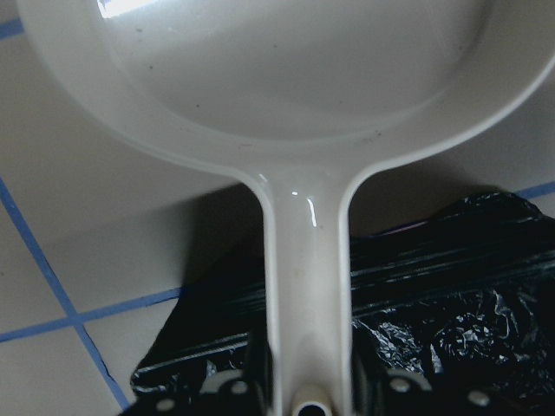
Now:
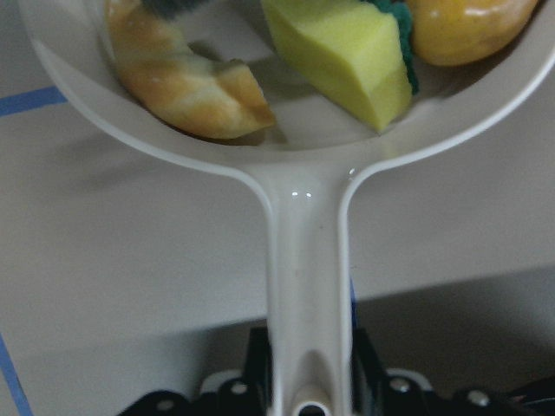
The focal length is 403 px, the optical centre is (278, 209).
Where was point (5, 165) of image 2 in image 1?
[12, 80]
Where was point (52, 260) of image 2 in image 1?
[62, 157]
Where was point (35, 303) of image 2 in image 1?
[52, 195]
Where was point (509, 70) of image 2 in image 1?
out of view
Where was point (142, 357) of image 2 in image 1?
[145, 229]
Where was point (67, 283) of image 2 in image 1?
[77, 175]
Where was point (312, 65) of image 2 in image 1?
out of view
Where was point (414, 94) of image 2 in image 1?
out of view
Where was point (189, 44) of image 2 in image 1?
out of view
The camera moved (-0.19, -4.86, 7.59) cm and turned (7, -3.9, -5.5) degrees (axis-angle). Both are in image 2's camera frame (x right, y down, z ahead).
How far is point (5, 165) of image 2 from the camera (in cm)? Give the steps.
Same point in image 1: (12, 80)
Lens distortion: small
With the camera's turn undone = (12, 80) rotated by (-7, 3.9, 5.5) degrees = (68, 115)
Parallax in x = 68 - 5 = 63 px
Pixels from centre = 68 - 278 = -210 px
Depth = (focal length * move right - pixels from centre * move ahead) / parallax = (403 * (-0.19) - (-210) * 7.59) / 63 = (-76.57 - (-1593.9)) / 63 = 1517.33 / 63 = 24.1 cm
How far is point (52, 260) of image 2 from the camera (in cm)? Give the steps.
Same point in image 1: (62, 157)
Lens distortion: small
With the camera's turn undone = (62, 157) rotated by (-7, 3.9, 5.5) degrees = (102, 189)
Parallax in y = 189 - 260 = -71 px
Pixels from centre = 189 - 209 = -20 px
Depth = (focal length * move down - pixels from centre * move ahead) / parallax = (403 * (-4.86) - (-20) * 7.59) / (-71) = (-1958.58 - (-151.8)) / (-71) = -1806.78 / (-71) = 25.4 cm
